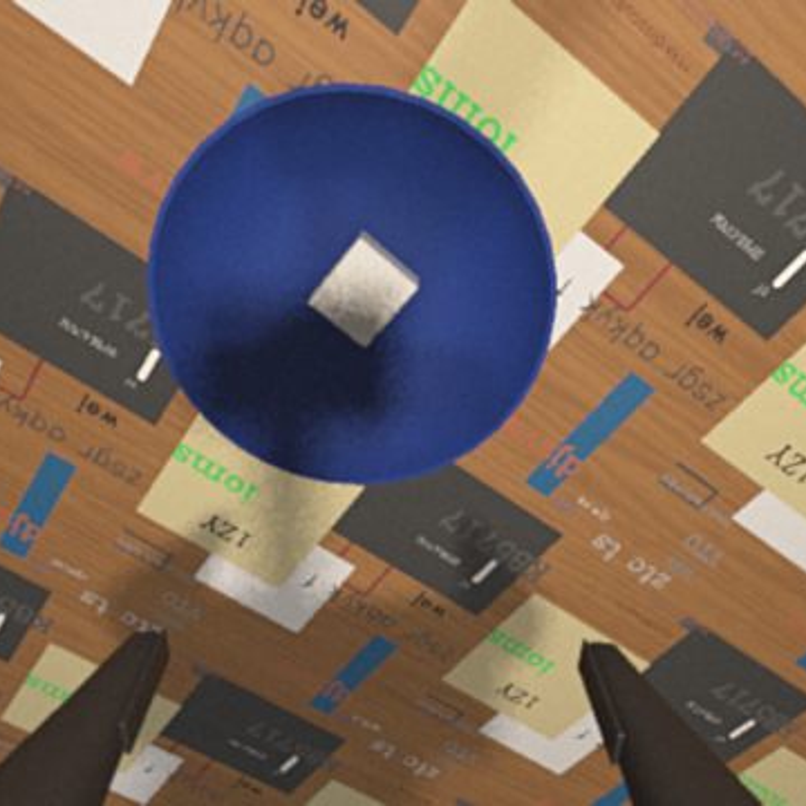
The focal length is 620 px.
Shift needed to aim at the block, excluding any forward motion?
(1) 0.9 cm to the left and 2.9 cm down
(2) 0.9 cm to the left and 2.9 cm up
2

Which vertical way does the arm shift, in its camera's picture, to aim straight at the bowl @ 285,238?
(1) up
(2) down
1

What horizontal-and-vertical displacement aligns the gripper with point 473,659?
(1) 6.5 cm to the left and 24.7 cm up
(2) 6.5 cm to the right and 24.7 cm up
(3) 6.5 cm to the left and 24.7 cm down
(4) 6.5 cm to the right and 24.7 cm down
4

Tell me how to nudge the arm so it's aiming right at point 538,724.
(1) 11.8 cm to the right and 31.2 cm down
(2) 11.8 cm to the left and 31.2 cm down
(3) 11.8 cm to the left and 31.2 cm up
(4) 11.8 cm to the right and 31.2 cm up
1

For alignment with the bowl, is a left correction of the hand required?
(1) No
(2) Yes
2

